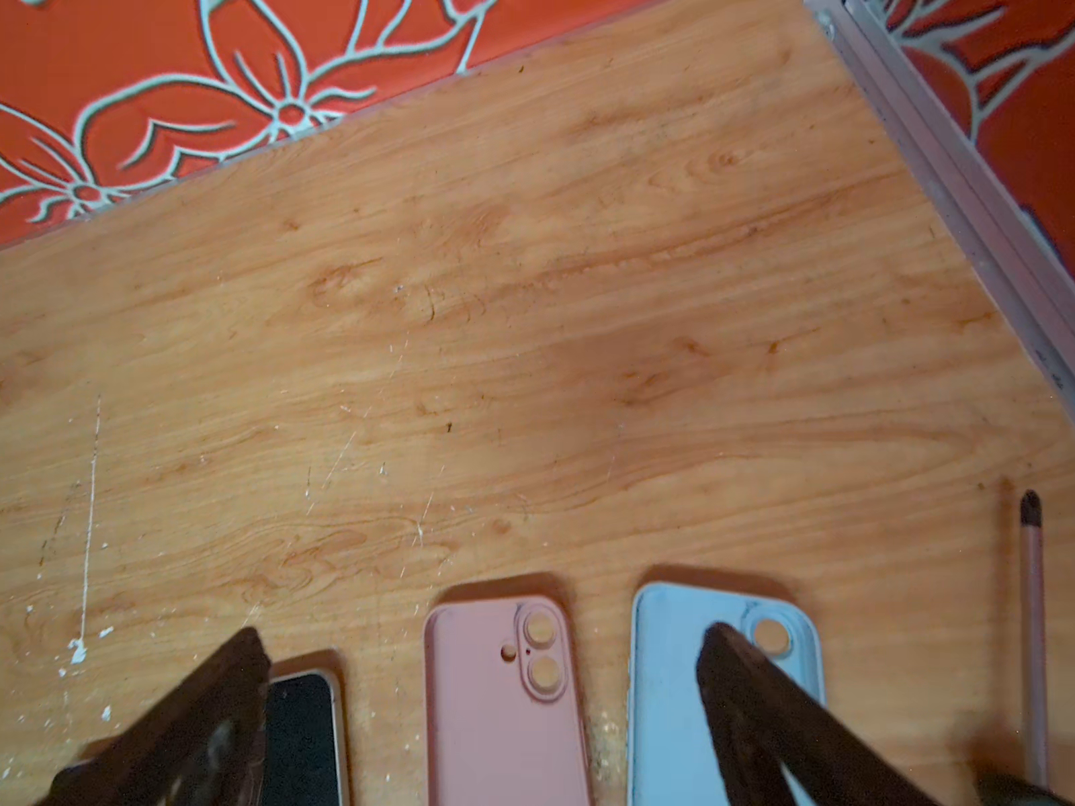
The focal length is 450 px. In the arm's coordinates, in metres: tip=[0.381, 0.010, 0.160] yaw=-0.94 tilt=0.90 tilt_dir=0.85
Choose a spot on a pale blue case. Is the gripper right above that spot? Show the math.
Pale blue case: at (676, 776)
Where the gripper would land: (556, 618)
Error right in the image ~ 0.045 m
Error up in the image ~ -0.057 m
Image right, in the arm's axes = (cos(yaw), sin(yaw)) = (cos(-0.94), sin(-0.94)) = (0.590, -0.808)
Image up, in the arm's axes = (-sin(yaw), cos(yaw)) = (0.808, 0.590)
Move = error right * image right + error up * image up = 0.045 * (0.590, -0.808) + (-0.057) * (0.808, 0.590) = (-0.020, -0.070) m
New position = tip + move = (0.381, 0.010) + (-0.020, -0.070) = (0.361, -0.060) m
Length of the move = sqrt((-0.020)**2 + (-0.070)**2) = 0.073 m
Lined up (within 0.02 m)? 0.073 >= 0.02, so no
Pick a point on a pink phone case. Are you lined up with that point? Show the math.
Pink phone case: at (506, 734)
Where the gripper would land: (556, 618)
Error right in the image ~ -0.028 m
Error up in the image ~ -0.047 m
Image right, in the arm's axes = (cos(yaw), sin(yaw)) = (cos(-0.94), sin(-0.94)) = (0.590, -0.808)
Image up, in the arm's axes = (-sin(yaw), cos(yaw)) = (0.808, 0.590)
Move = error right * image right + error up * image up = -0.028 * (0.590, -0.808) + (-0.047) * (0.808, 0.590) = (-0.054, -0.005) m
New position = tip + move = (0.381, 0.010) + (-0.054, -0.005) = (0.327, 0.005) m
Length of the move = sqrt((-0.054)**2 + (-0.005)**2) = 0.054 m
Lined up (within 0.02 m)? 0.054 >= 0.02, so no
